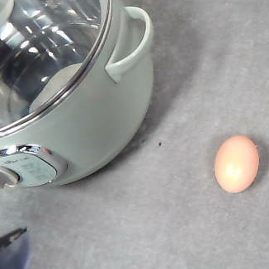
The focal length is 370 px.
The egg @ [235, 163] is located 235 mm from the end effector's fingertips.
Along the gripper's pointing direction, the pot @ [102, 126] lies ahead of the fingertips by 246 mm.
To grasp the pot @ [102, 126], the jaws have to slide left.
